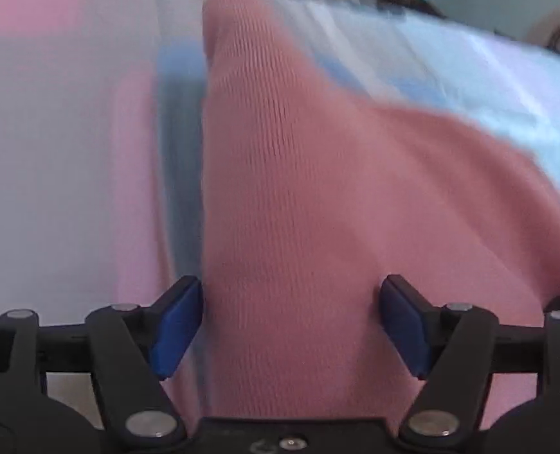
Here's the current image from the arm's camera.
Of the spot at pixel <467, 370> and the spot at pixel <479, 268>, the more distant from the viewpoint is the spot at pixel <479, 268>.
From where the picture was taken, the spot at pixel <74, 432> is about 5.9 centimetres away.
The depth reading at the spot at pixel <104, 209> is 19.7 centimetres.
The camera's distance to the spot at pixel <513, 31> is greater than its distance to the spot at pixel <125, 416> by 245.3 centimetres.
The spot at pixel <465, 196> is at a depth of 22.5 centimetres.
